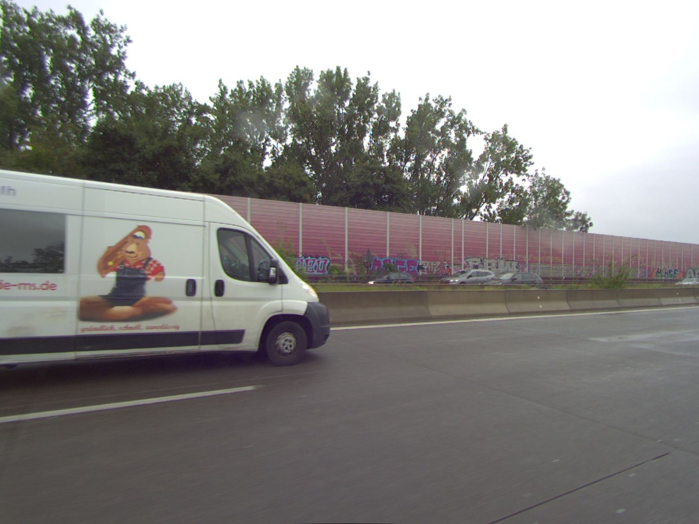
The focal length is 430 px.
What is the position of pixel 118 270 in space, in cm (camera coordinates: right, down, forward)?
(-285, 11, 532)

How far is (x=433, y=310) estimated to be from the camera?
13070 millimetres

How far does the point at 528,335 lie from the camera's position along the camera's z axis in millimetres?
9392

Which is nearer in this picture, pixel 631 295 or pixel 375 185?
pixel 631 295

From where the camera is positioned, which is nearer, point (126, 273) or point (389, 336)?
point (126, 273)

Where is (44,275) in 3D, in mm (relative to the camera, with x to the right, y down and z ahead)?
(-3509, 152, 4969)

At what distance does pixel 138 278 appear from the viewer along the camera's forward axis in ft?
18.1

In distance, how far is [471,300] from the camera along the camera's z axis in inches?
559

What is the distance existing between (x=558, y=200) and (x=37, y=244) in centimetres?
4916

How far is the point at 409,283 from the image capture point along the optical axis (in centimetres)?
1450

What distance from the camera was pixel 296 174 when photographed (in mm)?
36787

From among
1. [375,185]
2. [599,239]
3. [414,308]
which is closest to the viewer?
[414,308]

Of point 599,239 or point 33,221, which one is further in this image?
point 599,239

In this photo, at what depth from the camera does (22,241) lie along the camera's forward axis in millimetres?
4830

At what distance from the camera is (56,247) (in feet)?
16.6

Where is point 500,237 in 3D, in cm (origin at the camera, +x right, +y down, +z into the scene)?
(1544, -238, 4379)

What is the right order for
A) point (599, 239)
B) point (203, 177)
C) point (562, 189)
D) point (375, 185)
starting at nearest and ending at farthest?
point (203, 177), point (375, 185), point (562, 189), point (599, 239)

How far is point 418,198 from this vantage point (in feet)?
173

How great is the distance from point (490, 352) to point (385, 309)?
16.6ft

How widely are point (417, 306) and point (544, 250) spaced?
39589 millimetres

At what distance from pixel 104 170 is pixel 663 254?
68.6 meters

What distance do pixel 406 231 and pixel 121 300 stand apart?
3346 centimetres

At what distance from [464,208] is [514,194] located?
6344 mm
